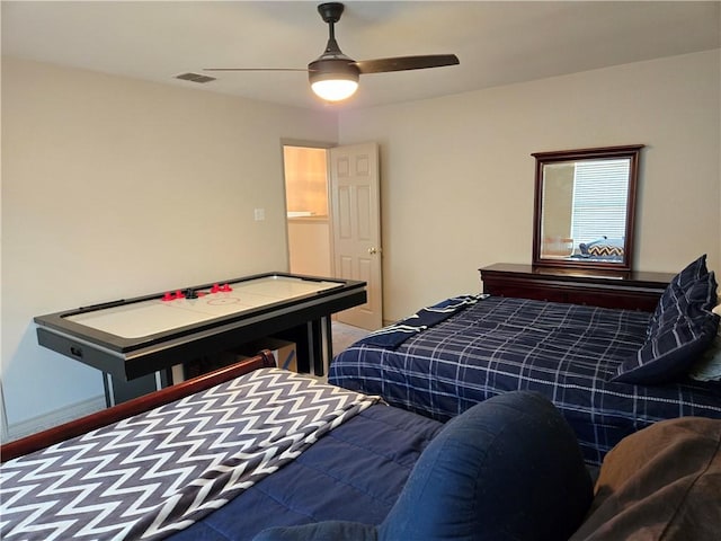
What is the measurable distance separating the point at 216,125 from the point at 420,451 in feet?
11.3

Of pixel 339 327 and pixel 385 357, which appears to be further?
pixel 339 327

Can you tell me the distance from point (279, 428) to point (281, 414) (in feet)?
0.31

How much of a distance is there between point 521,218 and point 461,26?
196cm

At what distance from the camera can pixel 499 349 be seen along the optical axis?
2.18 metres

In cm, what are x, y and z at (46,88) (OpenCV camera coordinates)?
(-206, -120, 298)

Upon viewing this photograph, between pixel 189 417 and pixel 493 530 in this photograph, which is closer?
pixel 493 530

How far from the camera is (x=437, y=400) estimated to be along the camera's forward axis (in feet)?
7.07

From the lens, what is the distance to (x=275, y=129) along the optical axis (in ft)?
14.7

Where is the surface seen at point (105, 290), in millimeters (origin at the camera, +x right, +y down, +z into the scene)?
(-1878, 145, 3338)

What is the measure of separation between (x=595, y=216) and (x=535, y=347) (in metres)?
2.03

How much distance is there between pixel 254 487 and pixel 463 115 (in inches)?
152

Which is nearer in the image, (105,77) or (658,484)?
(658,484)

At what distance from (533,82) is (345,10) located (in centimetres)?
225

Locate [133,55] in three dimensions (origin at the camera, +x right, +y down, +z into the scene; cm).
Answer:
(-144, -136, 288)

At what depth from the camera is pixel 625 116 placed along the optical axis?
352 centimetres

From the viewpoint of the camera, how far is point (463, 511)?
0.75 meters

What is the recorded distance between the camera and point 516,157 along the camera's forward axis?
4.05m

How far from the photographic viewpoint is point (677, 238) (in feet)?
11.2

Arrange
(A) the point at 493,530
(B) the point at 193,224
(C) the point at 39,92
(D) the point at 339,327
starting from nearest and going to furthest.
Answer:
(A) the point at 493,530 → (C) the point at 39,92 → (B) the point at 193,224 → (D) the point at 339,327

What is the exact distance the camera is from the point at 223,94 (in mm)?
3977

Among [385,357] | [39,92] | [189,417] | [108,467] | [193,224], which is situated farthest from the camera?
[193,224]

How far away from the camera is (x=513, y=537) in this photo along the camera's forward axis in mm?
774
